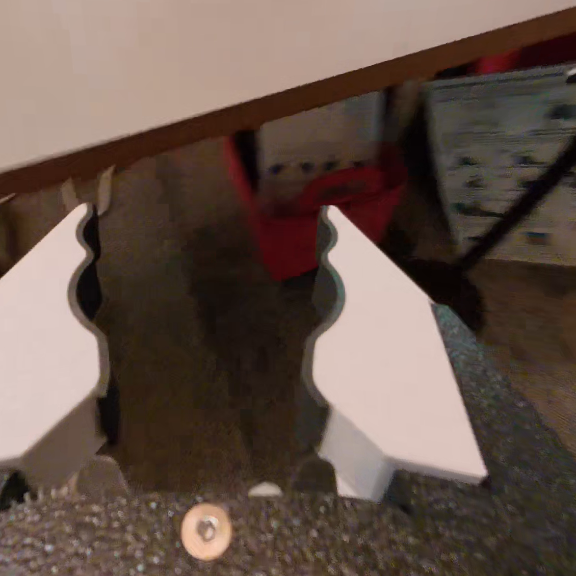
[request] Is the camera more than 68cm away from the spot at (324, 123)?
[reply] yes
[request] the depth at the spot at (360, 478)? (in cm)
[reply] 7.3cm
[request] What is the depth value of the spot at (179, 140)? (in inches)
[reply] 13.7in
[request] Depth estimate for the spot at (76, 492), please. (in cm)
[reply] 6.7cm
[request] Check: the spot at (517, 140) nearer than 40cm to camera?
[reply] no
